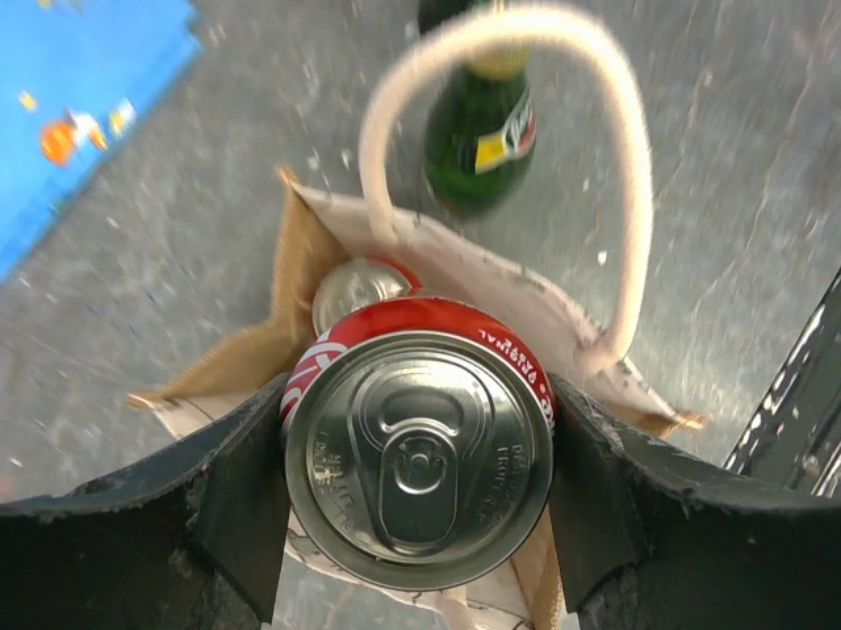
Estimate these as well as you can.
The breadth of the red aluminium cola can at <418, 410> is about 57 mm.
The red aluminium cola can at <418, 410> appears at a camera distance of 109 mm.
